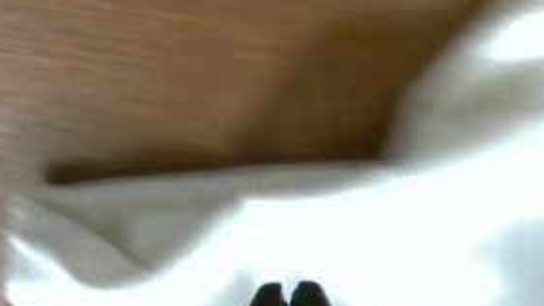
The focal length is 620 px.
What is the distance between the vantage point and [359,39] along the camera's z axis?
166 mm

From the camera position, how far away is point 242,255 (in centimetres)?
17.4

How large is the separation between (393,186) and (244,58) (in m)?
0.053

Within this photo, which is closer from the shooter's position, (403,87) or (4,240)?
(403,87)

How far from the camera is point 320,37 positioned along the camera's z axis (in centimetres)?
16.6

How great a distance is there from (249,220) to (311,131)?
31mm

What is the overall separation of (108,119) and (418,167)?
8.9cm

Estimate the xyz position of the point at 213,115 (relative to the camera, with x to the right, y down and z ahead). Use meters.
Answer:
(-0.017, -0.011, 0.180)

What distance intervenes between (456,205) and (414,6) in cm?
5.4

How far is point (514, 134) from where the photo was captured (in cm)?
15.8

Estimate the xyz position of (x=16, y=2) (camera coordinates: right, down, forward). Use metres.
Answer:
(-0.069, -0.041, 0.168)

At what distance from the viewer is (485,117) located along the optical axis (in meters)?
0.159

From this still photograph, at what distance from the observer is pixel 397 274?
174 mm

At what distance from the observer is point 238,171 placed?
0.186 m

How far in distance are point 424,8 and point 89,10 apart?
90mm

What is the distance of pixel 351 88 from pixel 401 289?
0.058 meters

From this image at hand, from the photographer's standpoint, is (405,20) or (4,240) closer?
(405,20)

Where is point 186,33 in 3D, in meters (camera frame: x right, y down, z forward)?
(-0.023, -0.033, 0.169)

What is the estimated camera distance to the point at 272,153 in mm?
183

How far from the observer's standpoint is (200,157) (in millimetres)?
186
